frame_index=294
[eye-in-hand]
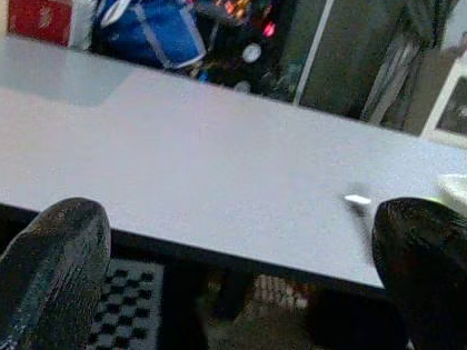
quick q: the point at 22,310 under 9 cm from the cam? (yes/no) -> yes
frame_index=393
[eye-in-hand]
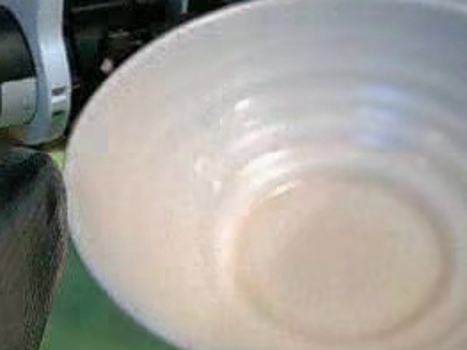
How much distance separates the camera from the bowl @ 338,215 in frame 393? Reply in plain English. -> The bowl @ 338,215 in frame 393 sits about 26.9 cm away.
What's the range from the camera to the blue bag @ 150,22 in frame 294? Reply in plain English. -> 105.2 cm, roughly.
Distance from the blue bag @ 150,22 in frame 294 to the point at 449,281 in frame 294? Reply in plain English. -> It's about 107.3 cm.
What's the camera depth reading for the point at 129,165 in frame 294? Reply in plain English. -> Approximately 52.2 cm.
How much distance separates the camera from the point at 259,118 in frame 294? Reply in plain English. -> Maybe 85.9 cm.
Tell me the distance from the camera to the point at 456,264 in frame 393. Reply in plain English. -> I'd say 25.6 cm.
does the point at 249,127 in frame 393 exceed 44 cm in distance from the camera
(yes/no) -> no
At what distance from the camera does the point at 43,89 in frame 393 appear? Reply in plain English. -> The depth is 27.3 cm.
